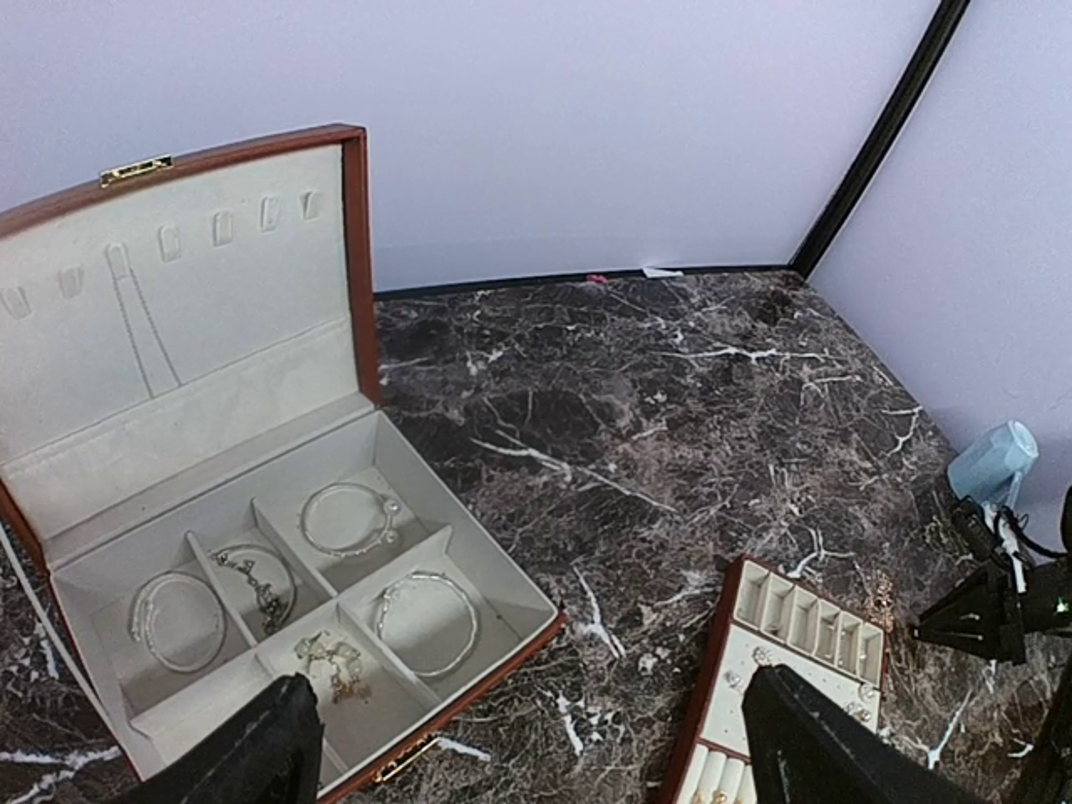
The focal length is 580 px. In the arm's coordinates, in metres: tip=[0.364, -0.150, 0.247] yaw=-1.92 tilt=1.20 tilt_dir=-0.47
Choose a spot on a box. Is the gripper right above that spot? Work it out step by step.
Box: pixel (191, 417)
Spot straight below the gripper: (409, 798)
Offset right in the picture ≈ -0.146 m
Offset up in the picture ≈ 0.162 m
Picture right, in the arm's axes = (cos(yaw), sin(yaw)) = (cos(-1.92), sin(-1.92)) = (-0.342, -0.940)
Picture up, in the arm's axes = (-sin(yaw), cos(yaw)) = (0.940, -0.342)
Move = offset right × picture right + offset up × picture up = -0.146 × (-0.342, -0.940) + 0.162 × (0.940, -0.342) = (0.202, 0.082) m
Goal = tip + move = (0.364, -0.150) + (0.202, 0.082) = (0.566, -0.068) m
Distance to move = √(0.202² + 0.082²) = 0.218 m
Lined up (within 0.02 m)? 0.218 ≥ 0.02, so no
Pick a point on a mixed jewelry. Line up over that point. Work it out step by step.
Mixed jewelry: pixel (381, 535)
Spot straight below the gripper: (409, 798)
Offset right in the picture ≈ -0.032 m
Offset up in the picture ≈ 0.157 m
Picture right, in the arm's axes = (cos(yaw), sin(yaw)) = (cos(-1.92), sin(-1.92)) = (-0.342, -0.940)
Picture up, in the arm's axes = (-sin(yaw), cos(yaw)) = (0.940, -0.342)
Move = offset right × picture right + offset up × picture up = -0.032 × (-0.342, -0.940) + 0.157 × (0.940, -0.342) = (0.159, -0.024) m
Goal = tip + move = (0.364, -0.150) + (0.159, -0.024) = (0.523, -0.174) m
Distance to move = √(0.159² + (-0.024)²) = 0.161 m
Lined up already (within 0.02 m)? 0.161 ≥ 0.02, so no
